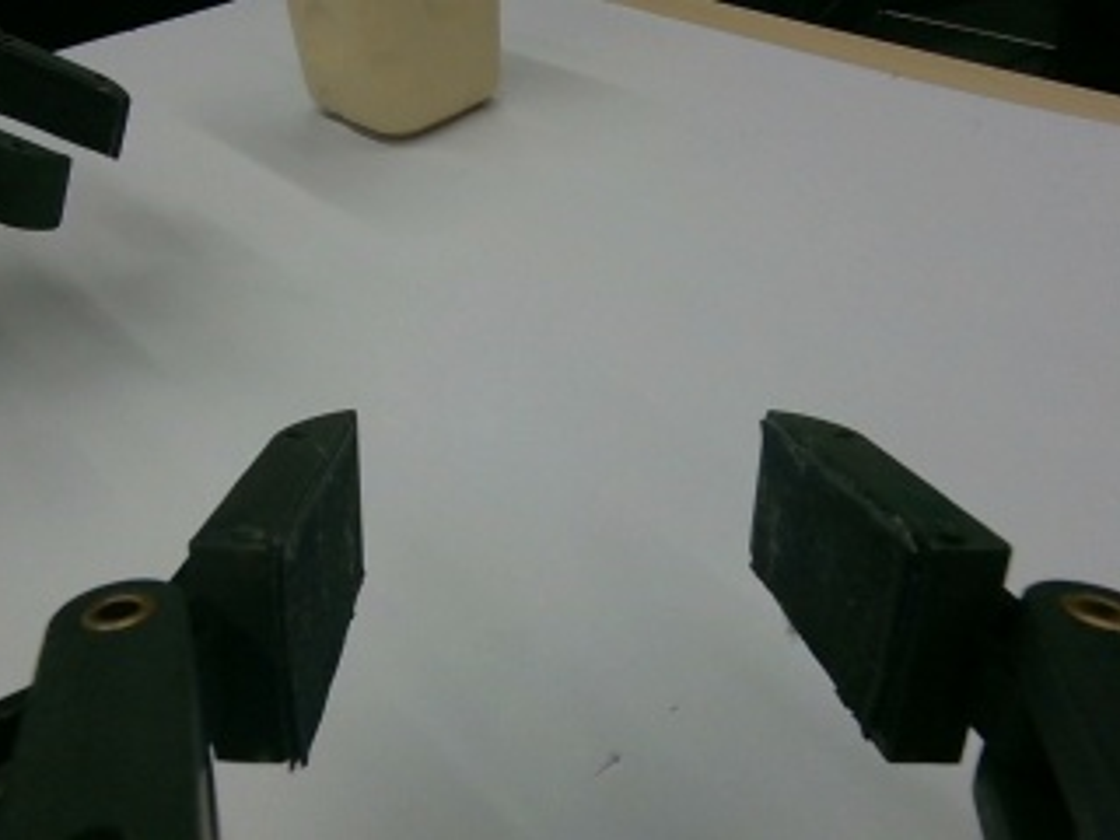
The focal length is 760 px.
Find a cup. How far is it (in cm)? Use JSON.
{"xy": [397, 61], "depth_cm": 33.7}
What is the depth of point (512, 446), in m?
0.223
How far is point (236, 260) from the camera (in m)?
0.301
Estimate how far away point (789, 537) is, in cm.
9.1
